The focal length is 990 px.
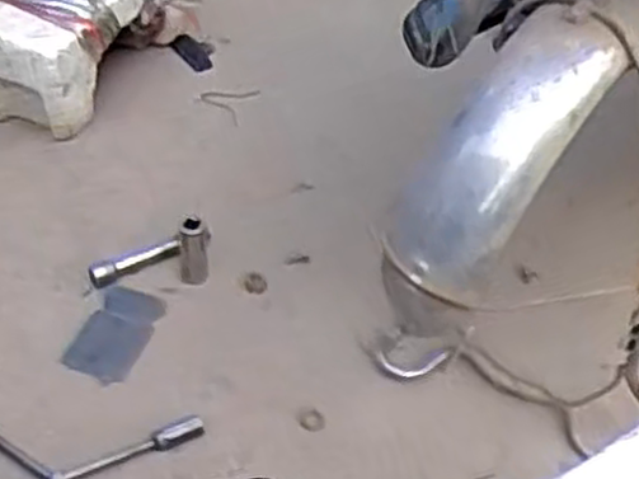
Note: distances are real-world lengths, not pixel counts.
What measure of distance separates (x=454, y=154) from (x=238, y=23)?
2.866 feet

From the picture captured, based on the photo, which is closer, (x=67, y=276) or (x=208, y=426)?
(x=208, y=426)

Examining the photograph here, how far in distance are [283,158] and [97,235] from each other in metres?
0.247

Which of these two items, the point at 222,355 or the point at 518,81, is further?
the point at 222,355

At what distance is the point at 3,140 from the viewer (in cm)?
118.7

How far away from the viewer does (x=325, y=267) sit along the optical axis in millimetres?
1029

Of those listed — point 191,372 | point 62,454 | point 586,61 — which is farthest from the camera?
point 191,372

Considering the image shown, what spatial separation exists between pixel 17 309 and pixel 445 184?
0.516 metres

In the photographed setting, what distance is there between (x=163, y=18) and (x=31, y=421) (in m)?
0.629

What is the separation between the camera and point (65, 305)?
99.5 centimetres

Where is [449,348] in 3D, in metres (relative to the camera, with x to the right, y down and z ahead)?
(0.123, 0.104, 0.954)

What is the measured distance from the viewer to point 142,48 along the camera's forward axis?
1.348 meters

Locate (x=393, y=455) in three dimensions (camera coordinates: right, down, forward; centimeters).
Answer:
(6.5, 19.2, 88.5)

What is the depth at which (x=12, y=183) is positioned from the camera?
1128 mm

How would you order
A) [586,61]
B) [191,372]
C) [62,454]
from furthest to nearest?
[191,372] → [62,454] → [586,61]

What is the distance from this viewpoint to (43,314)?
38.73 inches

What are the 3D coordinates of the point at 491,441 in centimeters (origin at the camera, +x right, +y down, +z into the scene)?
(15.3, 18.1, 89.9)

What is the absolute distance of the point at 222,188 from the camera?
1.132 metres

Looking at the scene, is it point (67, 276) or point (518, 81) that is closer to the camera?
point (518, 81)

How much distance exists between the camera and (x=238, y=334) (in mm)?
976

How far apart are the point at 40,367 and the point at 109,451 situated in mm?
130

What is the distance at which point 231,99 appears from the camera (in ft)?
4.150

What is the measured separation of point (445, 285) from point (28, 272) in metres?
0.539
